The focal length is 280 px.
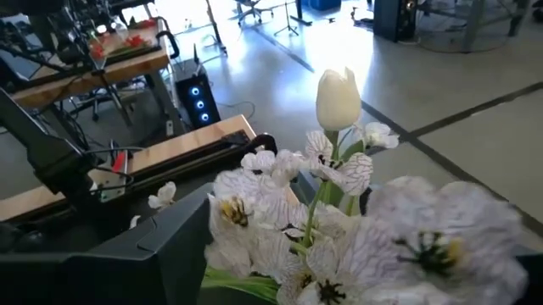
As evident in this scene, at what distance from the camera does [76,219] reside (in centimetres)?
58.2

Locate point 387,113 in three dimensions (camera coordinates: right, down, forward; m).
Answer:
(0.894, -0.275, 2.093)

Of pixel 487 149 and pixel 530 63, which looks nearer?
pixel 487 149

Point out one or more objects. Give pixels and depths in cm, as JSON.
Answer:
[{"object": "white blossoms", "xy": [280, 211], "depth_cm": 11.0}]

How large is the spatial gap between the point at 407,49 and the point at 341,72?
319.8 cm

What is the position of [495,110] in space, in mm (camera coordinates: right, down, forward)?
(1570, -274, 1893)

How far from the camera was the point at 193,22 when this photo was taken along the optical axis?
406.8 centimetres

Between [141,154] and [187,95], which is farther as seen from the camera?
[187,95]

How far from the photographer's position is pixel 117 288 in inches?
1.82

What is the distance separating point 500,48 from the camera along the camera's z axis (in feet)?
8.306

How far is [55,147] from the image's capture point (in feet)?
1.676

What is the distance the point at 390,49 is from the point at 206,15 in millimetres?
2700

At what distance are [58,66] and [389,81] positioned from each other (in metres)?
2.410

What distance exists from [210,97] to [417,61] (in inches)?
78.67

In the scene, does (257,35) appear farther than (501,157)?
Yes

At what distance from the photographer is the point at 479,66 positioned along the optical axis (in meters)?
2.372

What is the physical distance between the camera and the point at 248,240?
0.104 metres

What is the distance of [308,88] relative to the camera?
2631 millimetres
